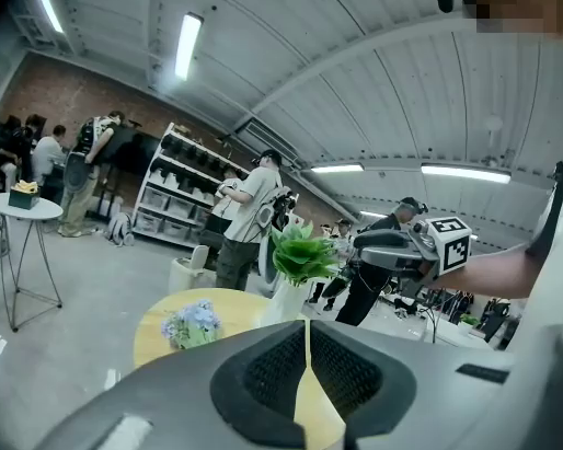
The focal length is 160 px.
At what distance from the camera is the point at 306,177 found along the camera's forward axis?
4.613m

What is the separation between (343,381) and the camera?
0.063m

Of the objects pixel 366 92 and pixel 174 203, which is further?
pixel 174 203

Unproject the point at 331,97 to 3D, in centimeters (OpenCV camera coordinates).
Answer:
(61.2, -172.6, 189.2)

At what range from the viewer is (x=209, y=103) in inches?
115.32

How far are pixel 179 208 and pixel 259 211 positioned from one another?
2.133 m

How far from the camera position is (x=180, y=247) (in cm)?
297.0

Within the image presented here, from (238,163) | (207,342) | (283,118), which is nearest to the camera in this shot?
(207,342)

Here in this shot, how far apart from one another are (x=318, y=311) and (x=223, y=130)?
4016mm

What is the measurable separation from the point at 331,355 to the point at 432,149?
2.898 meters

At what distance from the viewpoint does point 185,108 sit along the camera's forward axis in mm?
2836

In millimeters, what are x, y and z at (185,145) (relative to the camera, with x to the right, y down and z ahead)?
(-1652, -1374, 2581)

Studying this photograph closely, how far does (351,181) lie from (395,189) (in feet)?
3.753

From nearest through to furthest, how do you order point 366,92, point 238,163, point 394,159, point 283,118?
point 366,92 → point 394,159 → point 283,118 → point 238,163

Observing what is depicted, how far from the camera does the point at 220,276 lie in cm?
142.3

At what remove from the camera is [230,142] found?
137.79 inches

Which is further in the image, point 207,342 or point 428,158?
point 428,158

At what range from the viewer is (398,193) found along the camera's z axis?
338.8cm

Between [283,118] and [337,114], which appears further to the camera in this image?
[283,118]

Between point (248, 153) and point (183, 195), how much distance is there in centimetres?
175.7

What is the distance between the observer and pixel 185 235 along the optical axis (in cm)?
286.6

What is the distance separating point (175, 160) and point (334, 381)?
3326 millimetres

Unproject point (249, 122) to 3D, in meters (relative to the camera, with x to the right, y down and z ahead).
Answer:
(-0.654, -1.978, 2.970)
